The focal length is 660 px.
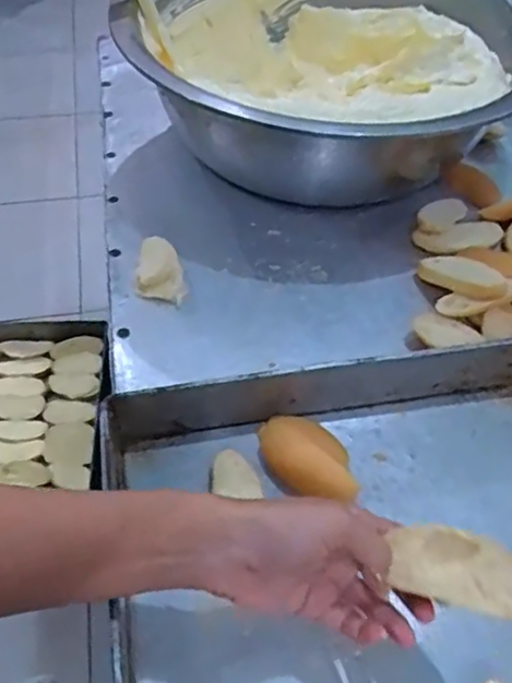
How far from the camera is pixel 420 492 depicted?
20.78 inches

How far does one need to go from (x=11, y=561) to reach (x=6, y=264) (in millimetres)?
1354

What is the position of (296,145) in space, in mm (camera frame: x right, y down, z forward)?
(41, -201, 663)

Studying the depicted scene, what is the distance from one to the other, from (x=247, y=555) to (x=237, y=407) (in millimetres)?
169

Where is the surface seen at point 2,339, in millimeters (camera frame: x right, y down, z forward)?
(-443, -3, 1132)

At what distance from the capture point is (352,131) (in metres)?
0.57

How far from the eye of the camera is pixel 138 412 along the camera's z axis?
1.655 ft

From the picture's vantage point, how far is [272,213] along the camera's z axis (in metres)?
0.72

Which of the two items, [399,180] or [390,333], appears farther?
[399,180]

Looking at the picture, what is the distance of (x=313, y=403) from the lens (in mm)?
542

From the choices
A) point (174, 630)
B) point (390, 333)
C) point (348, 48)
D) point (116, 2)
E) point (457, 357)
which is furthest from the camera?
point (348, 48)

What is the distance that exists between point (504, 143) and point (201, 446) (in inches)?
22.00

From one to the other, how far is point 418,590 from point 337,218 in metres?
0.43

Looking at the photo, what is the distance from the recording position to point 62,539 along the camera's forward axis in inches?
14.27

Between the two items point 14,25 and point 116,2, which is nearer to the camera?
point 116,2

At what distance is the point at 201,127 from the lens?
0.72 m

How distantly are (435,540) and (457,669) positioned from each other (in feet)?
0.37

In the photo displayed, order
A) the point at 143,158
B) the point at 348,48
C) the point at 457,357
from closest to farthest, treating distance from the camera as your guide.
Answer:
the point at 457,357 → the point at 143,158 → the point at 348,48

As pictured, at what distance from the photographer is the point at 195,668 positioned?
1.442ft

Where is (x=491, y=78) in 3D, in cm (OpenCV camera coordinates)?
(25.8, -28.9, 71.3)

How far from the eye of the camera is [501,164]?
2.654ft

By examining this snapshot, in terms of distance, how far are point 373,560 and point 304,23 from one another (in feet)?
2.46

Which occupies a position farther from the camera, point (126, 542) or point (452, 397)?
point (452, 397)
